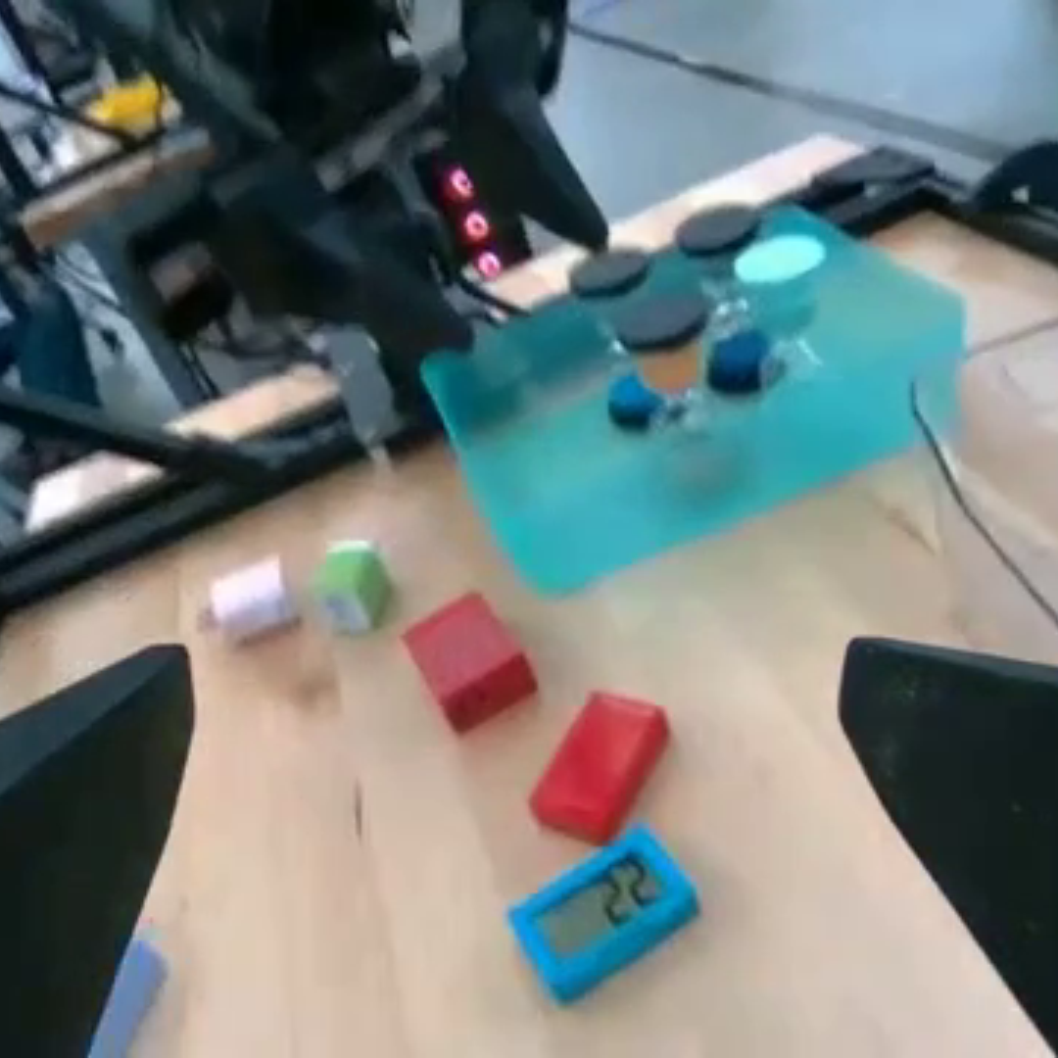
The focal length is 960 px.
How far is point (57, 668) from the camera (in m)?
0.608
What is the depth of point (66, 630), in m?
0.642
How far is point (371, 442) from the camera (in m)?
0.650
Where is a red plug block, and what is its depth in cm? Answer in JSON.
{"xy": [474, 662], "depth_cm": 44.5}
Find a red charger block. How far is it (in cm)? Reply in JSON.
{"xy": [609, 747], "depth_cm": 39.5}
